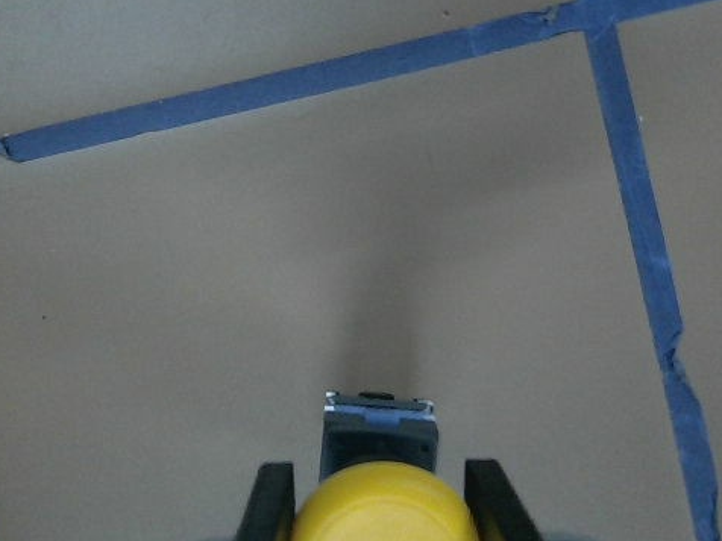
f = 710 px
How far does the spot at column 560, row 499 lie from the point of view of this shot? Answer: about 23.1 cm
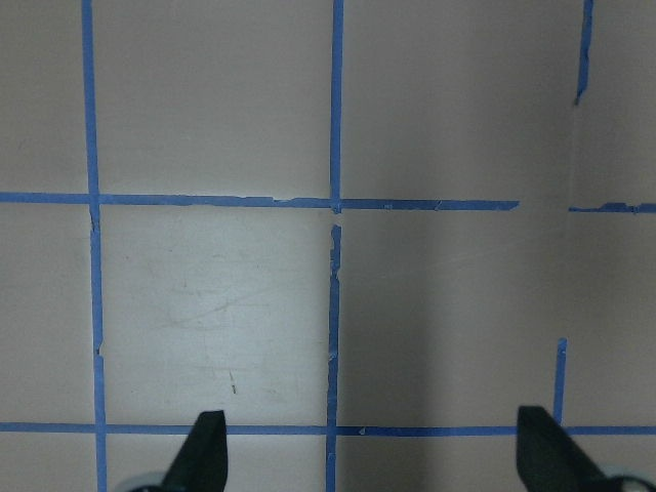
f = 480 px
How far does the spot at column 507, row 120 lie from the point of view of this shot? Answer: about 47.3 cm
